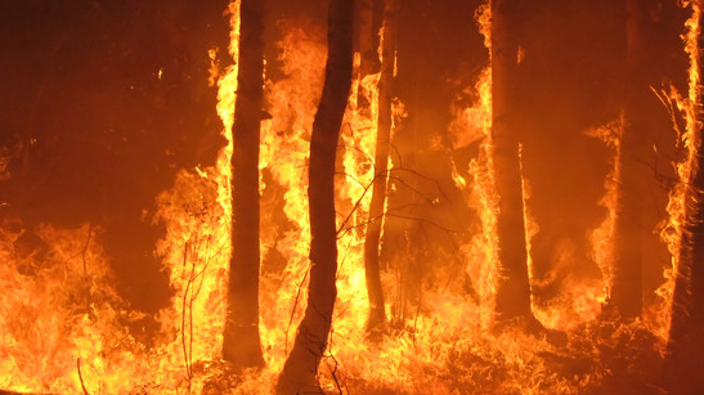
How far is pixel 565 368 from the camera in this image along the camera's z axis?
897 cm

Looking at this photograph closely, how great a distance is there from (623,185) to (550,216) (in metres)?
3.83

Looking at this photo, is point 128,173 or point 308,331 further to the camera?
point 128,173

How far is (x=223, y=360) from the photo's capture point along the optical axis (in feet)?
30.7

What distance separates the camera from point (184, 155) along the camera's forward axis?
617 inches

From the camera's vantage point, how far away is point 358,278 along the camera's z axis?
40.1 feet

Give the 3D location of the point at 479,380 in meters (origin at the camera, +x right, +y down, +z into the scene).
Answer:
(1.70, 2.44, 8.77)

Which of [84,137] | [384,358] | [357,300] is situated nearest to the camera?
[384,358]

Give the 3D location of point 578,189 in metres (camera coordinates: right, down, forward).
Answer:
(5.16, -0.18, 14.96)

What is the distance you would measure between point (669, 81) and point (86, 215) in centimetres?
1243

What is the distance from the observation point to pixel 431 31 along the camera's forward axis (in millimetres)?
15657

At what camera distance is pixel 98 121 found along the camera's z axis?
15.3m

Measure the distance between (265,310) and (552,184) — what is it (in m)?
7.43

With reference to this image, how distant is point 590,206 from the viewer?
14.9 meters

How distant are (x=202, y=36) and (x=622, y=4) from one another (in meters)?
9.37

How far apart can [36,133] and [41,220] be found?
1.98 meters

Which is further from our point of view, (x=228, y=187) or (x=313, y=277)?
(x=228, y=187)

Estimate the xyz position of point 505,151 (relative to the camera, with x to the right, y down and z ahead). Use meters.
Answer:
(2.44, -0.74, 10.46)

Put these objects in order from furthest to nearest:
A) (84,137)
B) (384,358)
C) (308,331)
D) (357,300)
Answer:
(84,137) → (357,300) → (384,358) → (308,331)

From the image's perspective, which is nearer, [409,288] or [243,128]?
[243,128]

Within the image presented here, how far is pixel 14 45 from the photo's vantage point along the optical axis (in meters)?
14.7

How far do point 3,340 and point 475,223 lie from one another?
31.2 ft

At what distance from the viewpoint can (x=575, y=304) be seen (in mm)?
12358
